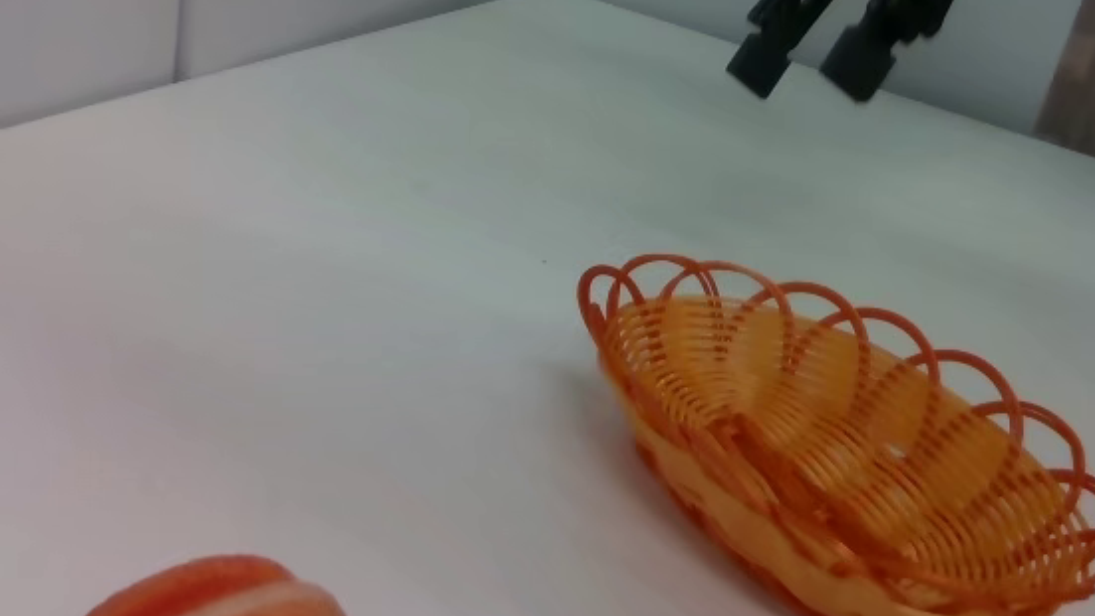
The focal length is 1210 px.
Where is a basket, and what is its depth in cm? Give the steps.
Pixel: (889, 503)
Endpoints: (581, 304), (1084, 597)
Size in pixels = sqrt((1084 - 581)^2 + (597 - 304)^2) = 582 px
Physical size ≈ 17.0 cm
Depth = focal length * physical size / size in pixels = 1210 * 17.0 / 582 = 35.3 cm
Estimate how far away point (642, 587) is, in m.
0.325
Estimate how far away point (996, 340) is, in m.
0.515
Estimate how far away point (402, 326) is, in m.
0.423
